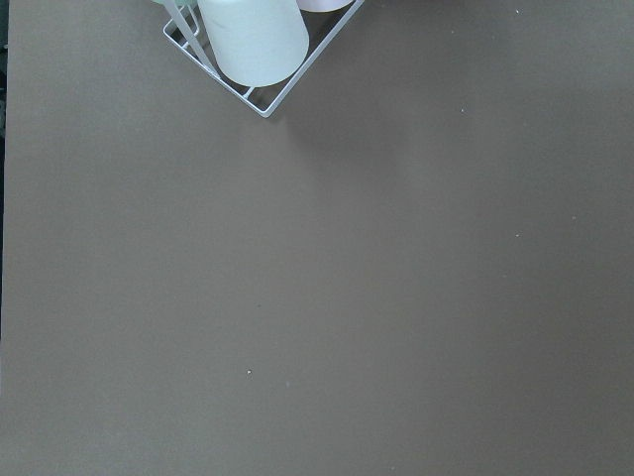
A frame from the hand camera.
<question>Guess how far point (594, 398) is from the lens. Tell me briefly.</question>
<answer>Roughly 0.420m.</answer>
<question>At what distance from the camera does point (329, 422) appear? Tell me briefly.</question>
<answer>0.435m, roughly.</answer>
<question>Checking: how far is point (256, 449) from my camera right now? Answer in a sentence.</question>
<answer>It's 0.438m away.</answer>
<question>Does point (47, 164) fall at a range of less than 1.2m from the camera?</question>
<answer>Yes</answer>
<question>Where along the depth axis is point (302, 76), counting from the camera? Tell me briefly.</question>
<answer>Looks like 0.461m.</answer>
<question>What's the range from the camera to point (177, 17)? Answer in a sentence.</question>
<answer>Point (177, 17) sits about 0.359m away.</answer>
